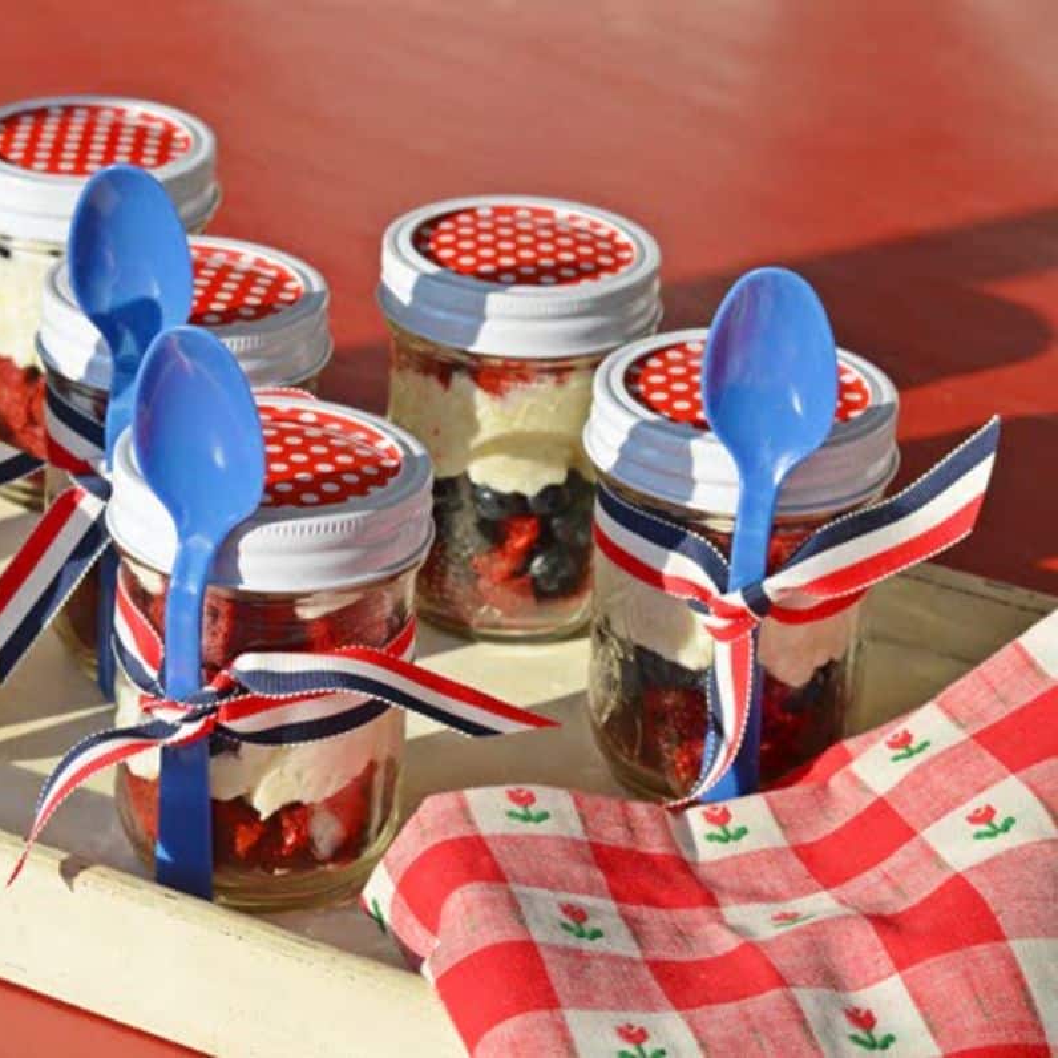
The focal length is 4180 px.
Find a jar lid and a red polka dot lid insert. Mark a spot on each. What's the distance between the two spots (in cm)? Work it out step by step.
Jar lid: at (694, 459), depth ≈ 96.6 cm
Red polka dot lid insert: at (686, 395), depth ≈ 99.5 cm
Difference across the image ≈ 1.6 cm
Depth difference = 99.5 - 96.6 = 2.9 cm
Straight-line distance = √(difference across the image² + depth difference²) = √(1.6² + 2.9²) = 3.3 cm
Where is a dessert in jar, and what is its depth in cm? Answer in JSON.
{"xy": [287, 605], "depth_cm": 92.8}
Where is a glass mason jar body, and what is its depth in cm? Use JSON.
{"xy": [705, 501], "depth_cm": 96.8}
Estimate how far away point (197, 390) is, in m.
0.921
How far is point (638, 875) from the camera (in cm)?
93.5
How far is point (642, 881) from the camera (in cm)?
93.3
